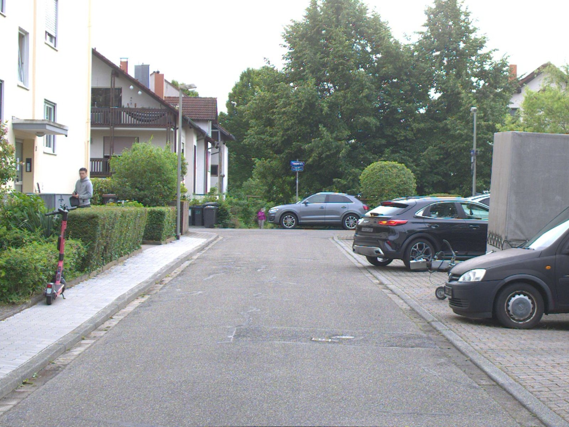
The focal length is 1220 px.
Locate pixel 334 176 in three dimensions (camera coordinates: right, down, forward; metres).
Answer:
(2.33, -1.70, 56.67)

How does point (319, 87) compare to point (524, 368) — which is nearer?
point (524, 368)

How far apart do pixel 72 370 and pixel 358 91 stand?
44.1m

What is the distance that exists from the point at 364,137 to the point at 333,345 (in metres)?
47.2

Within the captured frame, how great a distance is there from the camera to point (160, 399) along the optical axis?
29.1 feet

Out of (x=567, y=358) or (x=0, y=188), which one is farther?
(x=0, y=188)

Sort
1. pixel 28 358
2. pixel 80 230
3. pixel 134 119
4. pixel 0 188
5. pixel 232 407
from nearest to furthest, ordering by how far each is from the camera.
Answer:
pixel 232 407
pixel 28 358
pixel 0 188
pixel 80 230
pixel 134 119

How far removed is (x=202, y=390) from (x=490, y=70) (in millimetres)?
47674

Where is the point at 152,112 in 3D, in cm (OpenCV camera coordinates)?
(-732, -554, 6771)

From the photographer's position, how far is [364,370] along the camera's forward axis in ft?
34.3

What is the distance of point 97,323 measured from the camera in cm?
1382

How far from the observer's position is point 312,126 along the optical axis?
5390cm

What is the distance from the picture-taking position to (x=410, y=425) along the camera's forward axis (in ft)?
26.2

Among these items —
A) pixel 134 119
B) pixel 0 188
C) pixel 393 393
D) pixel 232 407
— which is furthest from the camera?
pixel 134 119

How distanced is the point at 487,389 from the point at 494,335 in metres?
4.08

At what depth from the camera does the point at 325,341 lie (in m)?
12.4

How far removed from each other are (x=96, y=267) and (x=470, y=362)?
9674mm

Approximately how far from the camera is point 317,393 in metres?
9.05

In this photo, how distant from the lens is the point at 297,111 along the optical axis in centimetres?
5392

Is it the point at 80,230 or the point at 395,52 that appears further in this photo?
the point at 395,52

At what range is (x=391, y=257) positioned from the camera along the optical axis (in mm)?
24691

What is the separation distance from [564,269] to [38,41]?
719 inches

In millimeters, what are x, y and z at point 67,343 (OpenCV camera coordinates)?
(-2119, 1260, 11915)
